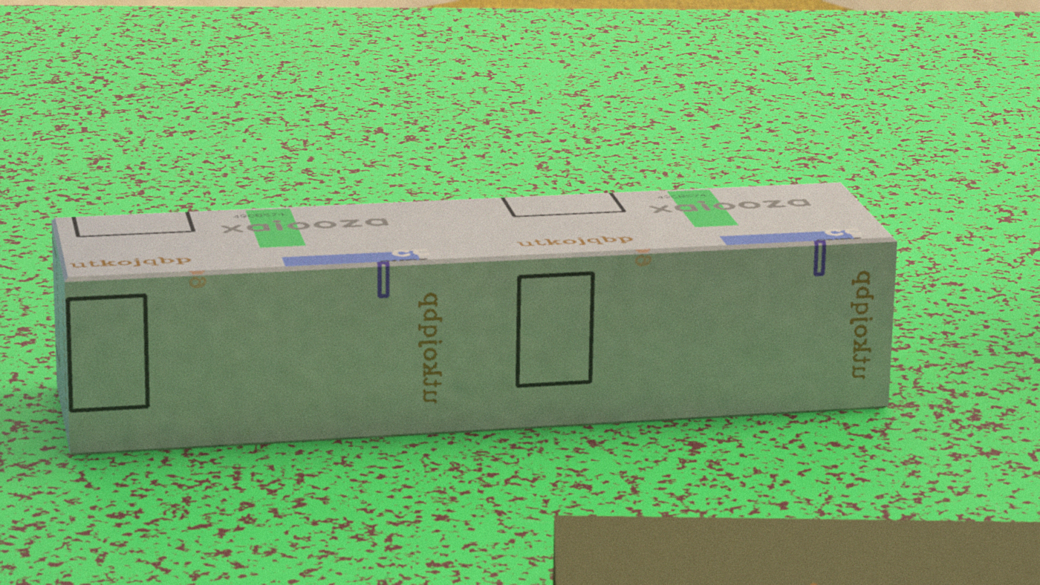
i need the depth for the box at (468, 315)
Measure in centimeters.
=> 70.6
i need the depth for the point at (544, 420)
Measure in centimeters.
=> 71.8
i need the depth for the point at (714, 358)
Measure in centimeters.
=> 72.1
